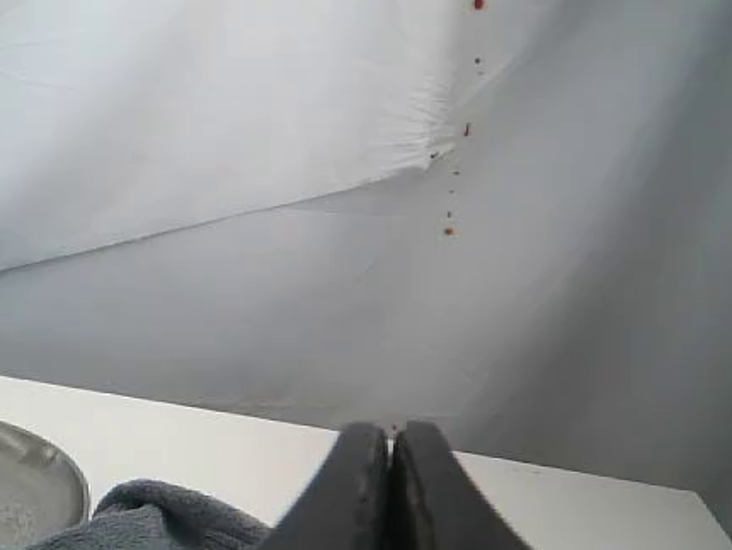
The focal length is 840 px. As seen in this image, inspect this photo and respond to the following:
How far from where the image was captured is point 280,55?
91.9 centimetres

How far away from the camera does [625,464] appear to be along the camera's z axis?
3.393 feet

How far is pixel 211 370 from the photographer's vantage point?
3.310ft

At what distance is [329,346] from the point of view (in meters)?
1.002

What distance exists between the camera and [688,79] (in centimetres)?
93.7

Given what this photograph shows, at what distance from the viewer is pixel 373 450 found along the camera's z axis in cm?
10.5

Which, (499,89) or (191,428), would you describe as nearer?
(191,428)

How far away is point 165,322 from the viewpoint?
99.3 cm

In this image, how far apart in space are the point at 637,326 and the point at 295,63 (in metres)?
0.501

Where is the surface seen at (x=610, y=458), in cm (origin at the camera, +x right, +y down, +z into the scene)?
(30.2, 22.7, 103.2)

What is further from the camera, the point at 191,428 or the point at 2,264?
the point at 2,264

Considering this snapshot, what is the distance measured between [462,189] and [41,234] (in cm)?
48.1

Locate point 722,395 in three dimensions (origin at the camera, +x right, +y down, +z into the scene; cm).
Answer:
(43.3, 14.7, 101.6)

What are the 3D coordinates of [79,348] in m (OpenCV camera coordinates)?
(-0.339, 0.087, 1.000)

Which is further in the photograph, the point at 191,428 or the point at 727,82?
the point at 727,82

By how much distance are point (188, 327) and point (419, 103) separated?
0.375m

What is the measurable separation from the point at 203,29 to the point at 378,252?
310mm

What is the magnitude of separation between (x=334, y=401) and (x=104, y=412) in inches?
15.29

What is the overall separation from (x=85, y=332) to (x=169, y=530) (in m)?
0.562

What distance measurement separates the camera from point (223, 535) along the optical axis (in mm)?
471

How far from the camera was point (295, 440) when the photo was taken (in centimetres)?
68.1
